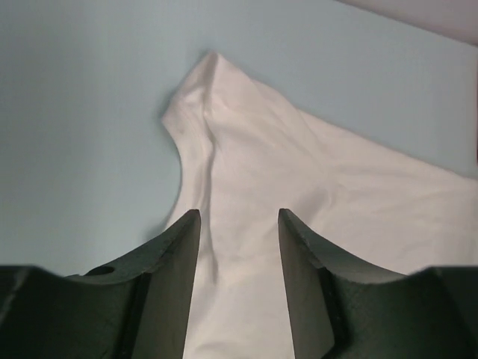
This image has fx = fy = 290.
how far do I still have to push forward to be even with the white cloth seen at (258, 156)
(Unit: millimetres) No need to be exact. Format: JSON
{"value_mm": 147}
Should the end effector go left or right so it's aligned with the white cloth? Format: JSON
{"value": "right"}
